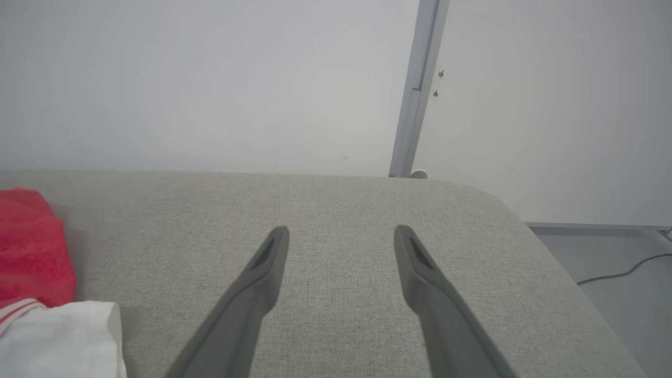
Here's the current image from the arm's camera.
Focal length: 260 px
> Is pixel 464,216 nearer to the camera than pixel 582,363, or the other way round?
pixel 582,363
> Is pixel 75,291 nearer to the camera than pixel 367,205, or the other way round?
pixel 75,291
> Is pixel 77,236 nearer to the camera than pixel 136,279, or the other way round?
pixel 136,279
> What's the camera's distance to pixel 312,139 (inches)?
21.0 inches
